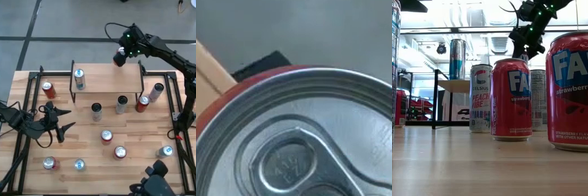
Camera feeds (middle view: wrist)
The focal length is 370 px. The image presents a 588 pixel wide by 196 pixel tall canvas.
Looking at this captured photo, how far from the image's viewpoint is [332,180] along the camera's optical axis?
2.49 inches

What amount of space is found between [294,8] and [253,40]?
0.699 feet

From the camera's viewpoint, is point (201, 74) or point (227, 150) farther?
point (201, 74)

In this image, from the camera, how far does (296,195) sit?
0.062 metres

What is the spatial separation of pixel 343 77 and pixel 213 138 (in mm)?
27

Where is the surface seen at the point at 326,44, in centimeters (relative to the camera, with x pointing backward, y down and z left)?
(-136.9, -19.7, -11.9)

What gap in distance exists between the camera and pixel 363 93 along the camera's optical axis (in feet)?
0.228

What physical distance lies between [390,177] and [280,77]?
2.6cm

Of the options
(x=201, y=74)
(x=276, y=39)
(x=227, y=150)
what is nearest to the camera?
(x=227, y=150)

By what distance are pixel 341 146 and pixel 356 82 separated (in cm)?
1.3

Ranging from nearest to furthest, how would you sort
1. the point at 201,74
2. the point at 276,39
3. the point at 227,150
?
the point at 227,150, the point at 201,74, the point at 276,39

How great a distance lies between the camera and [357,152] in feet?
0.216

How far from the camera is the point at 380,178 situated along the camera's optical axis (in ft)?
0.213

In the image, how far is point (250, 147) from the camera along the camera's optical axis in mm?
64

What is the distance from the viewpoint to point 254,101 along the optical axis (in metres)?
0.066

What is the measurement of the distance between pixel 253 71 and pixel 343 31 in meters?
0.696

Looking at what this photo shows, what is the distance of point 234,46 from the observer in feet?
4.332

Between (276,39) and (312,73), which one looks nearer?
(312,73)

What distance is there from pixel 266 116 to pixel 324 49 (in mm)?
1313

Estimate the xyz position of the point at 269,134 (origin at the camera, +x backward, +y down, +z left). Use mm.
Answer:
(-65, 6, 4)

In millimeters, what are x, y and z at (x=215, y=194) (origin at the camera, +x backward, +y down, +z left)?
(-61, 16, 13)

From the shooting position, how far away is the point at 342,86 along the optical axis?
7.0 cm
